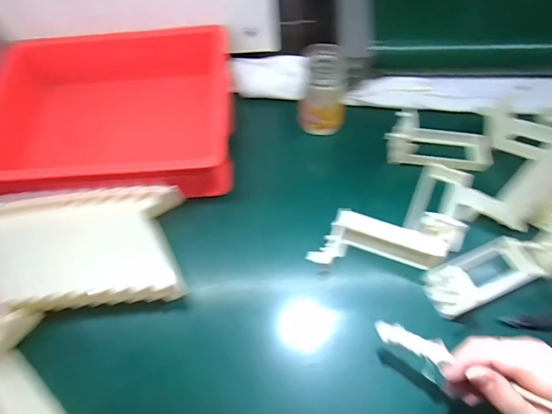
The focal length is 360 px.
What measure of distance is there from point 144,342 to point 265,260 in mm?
213

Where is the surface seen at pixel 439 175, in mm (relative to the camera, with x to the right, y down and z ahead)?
(225, -43, 502)

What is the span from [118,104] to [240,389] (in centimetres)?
45.9

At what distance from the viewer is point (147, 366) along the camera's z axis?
0.494 m

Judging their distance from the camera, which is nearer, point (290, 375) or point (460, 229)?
point (460, 229)

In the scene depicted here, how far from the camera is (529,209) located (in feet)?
1.522

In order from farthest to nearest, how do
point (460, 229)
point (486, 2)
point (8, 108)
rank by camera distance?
point (486, 2)
point (8, 108)
point (460, 229)

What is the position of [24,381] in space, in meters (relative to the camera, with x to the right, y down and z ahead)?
(-0.276, 0.192, 0.399)

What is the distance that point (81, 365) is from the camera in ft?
1.462

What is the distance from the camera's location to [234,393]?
20.77 inches

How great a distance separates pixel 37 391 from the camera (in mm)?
402

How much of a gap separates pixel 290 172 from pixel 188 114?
0.183 metres

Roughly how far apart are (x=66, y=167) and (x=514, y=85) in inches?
25.72

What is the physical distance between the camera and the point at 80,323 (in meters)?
0.462

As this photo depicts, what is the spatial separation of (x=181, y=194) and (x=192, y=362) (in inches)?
9.56

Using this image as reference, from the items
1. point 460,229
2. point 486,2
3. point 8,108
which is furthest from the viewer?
point 486,2

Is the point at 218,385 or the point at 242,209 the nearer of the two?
the point at 218,385

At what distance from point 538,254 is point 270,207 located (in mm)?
365

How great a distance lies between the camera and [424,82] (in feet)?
1.806

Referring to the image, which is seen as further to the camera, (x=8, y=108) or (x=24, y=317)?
(x=8, y=108)

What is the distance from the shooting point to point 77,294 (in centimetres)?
41.8

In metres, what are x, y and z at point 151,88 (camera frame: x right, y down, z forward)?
(-0.190, -0.180, 0.553)

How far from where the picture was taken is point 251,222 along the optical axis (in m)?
0.595
